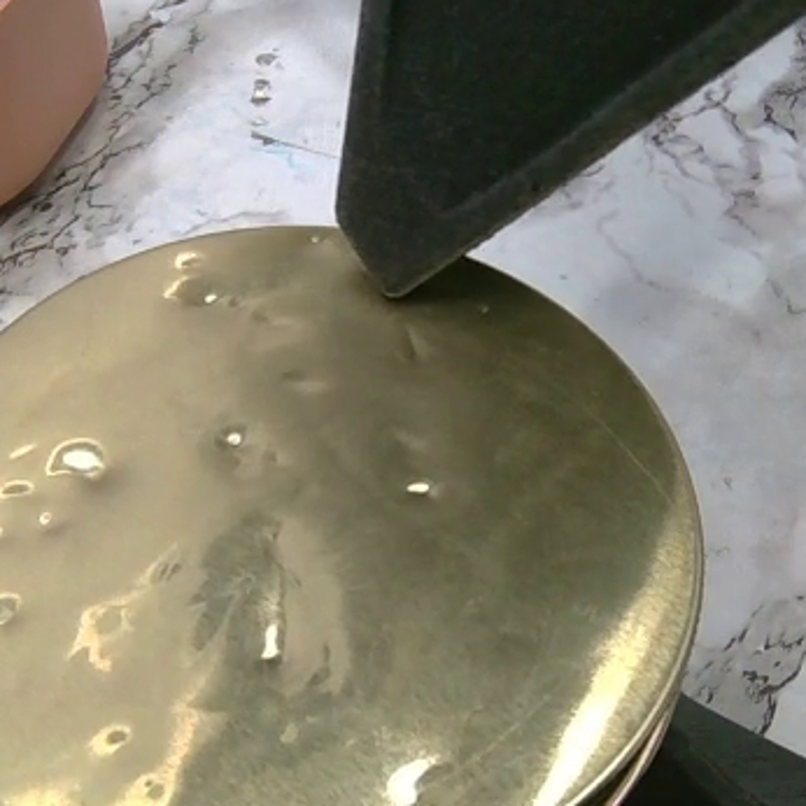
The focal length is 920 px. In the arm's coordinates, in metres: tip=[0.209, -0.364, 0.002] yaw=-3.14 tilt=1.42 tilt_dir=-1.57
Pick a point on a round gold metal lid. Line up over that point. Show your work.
Round gold metal lid: at (290, 578)
Going straight down, the gripper lands at: (311, 648)
Error right in the image ~ 0.000 m
Error up in the image ~ -0.020 m, after correcting for the viewing angle (in raw pixels, the point is above the landing spot)
Image right, in the arm's axes = (cos(yaw), sin(yaw)) = (cos(-3.14), sin(-3.14)) = (-1.000, -0.002)
Image up, in the arm's axes = (-sin(yaw), cos(yaw)) = (0.002, -1.000)
Move = error right * image right + error up * image up = 0.000 * (-1.000, -0.002) + (-0.020) * (0.002, -1.000) = (0.000, 0.020) m
Goal = tip + move = (0.209, -0.364) + (0.000, 0.020) = (0.209, -0.344) m
Distance to move = sqrt(0.000**2 + 0.020**2) = 0.02000 m
Already lined up (within 0.02 m)? 0.02000 >= 0.02, so no
